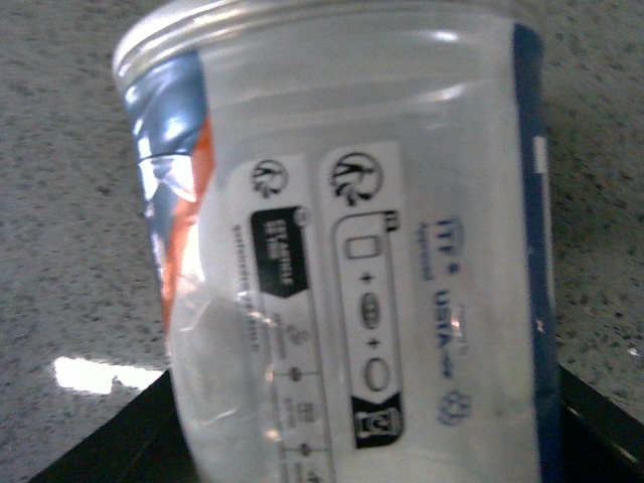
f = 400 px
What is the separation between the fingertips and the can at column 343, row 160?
approximately 2.1 inches
